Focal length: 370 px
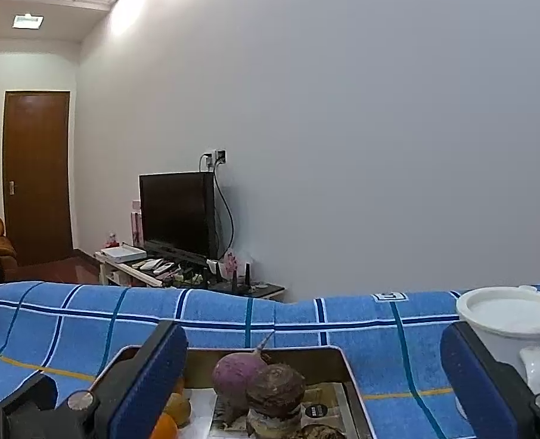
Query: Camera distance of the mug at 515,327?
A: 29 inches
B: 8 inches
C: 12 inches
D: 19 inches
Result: B
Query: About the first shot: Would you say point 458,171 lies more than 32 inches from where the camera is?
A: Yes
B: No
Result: A
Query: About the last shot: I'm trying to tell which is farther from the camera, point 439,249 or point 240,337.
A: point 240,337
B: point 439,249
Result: B
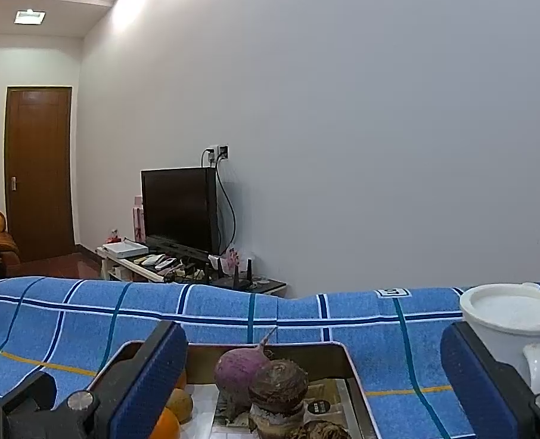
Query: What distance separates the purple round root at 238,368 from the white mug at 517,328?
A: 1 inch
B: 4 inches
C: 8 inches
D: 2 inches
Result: C
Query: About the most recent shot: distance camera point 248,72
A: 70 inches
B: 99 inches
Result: A
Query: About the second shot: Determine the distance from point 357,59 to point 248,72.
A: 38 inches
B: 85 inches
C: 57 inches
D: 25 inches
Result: D
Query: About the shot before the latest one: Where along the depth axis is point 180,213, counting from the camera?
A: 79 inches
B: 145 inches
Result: A
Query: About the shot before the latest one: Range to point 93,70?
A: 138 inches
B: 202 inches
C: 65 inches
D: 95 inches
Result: A
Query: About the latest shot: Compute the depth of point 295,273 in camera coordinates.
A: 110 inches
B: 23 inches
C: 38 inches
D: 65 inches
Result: D
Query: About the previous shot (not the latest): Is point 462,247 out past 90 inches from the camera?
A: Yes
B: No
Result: B
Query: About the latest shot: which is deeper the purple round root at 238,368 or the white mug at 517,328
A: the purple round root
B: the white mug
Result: A
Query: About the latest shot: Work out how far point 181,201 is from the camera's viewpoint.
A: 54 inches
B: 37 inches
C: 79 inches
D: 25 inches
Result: C
